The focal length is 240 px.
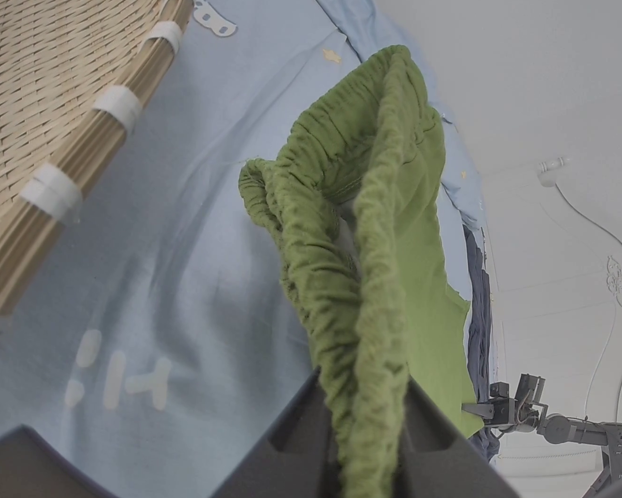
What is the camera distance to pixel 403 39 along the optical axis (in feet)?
1.567

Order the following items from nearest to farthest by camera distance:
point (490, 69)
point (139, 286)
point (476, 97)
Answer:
point (139, 286), point (490, 69), point (476, 97)

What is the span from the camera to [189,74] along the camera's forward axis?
0.137 meters

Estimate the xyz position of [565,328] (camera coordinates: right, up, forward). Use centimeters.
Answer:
(90.7, -31.9, 57.7)

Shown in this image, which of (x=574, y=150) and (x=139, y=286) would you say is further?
(x=574, y=150)

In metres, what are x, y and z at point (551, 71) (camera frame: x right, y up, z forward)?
(1.372, 1.060, 0.771)

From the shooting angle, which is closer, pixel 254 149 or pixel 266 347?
pixel 266 347

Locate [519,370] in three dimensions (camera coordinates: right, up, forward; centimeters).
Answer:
(74.8, -47.6, 65.2)

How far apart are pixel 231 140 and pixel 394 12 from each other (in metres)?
1.450

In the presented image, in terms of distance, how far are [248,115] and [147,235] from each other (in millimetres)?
113

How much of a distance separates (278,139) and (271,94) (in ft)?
0.147

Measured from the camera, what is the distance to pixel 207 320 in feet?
0.413

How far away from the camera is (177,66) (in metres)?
0.130

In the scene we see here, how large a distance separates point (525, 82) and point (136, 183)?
1843 millimetres

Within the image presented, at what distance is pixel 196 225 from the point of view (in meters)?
0.131

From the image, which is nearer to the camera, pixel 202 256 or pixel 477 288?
pixel 202 256

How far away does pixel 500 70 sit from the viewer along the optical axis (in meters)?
0.924

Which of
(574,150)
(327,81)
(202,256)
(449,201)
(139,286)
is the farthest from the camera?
(574,150)

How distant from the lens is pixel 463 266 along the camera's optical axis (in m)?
0.564

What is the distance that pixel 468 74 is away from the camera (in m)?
1.027

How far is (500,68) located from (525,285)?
1245 millimetres

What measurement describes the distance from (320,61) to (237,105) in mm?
176

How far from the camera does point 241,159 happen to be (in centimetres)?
16.0
